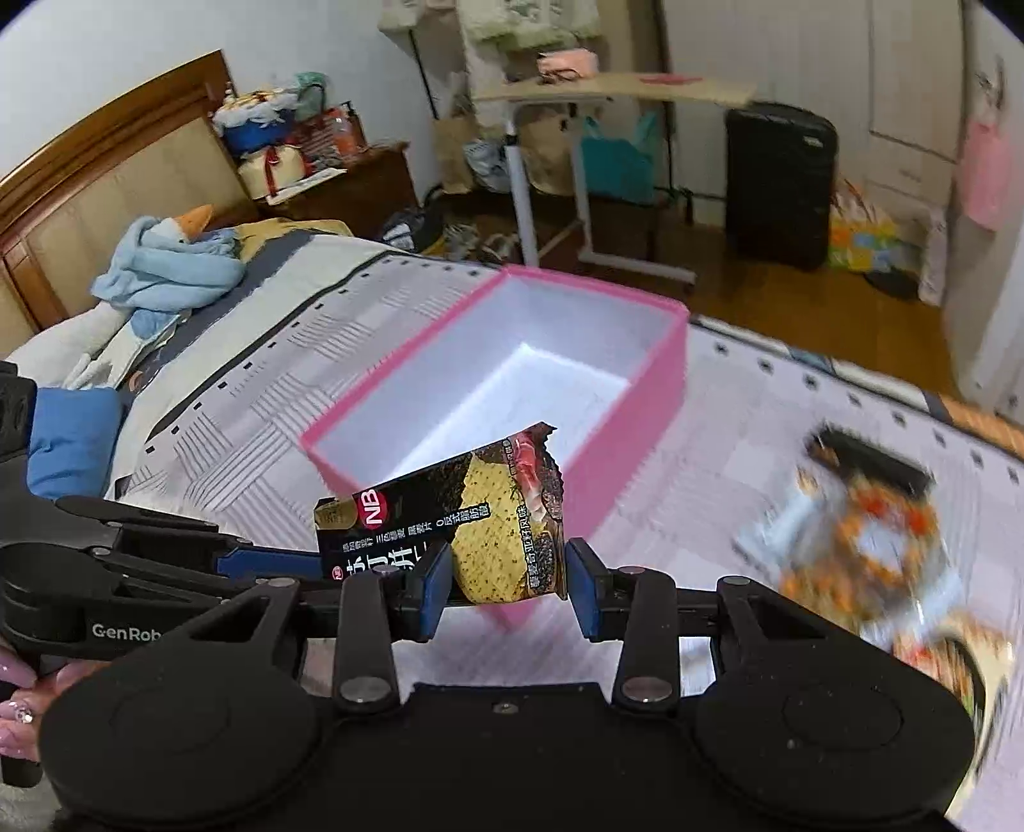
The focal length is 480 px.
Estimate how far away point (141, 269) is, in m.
0.76
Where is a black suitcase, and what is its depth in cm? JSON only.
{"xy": [784, 148], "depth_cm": 104.2}
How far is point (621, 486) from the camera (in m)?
0.39
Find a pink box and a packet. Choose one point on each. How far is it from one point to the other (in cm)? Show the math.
Pink box: at (584, 356), depth ≈ 51.1 cm
Packet: at (492, 501), depth ≈ 14.3 cm
Offset in the image plane ≈ 14.4 cm
Depth offset = 51.1 - 14.3 = 36.8 cm
Distance = sqrt(offset in the image plane^2 + depth offset^2) = sqrt(14.4^2 + 36.8^2) = 39.5 cm
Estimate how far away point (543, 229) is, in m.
1.56
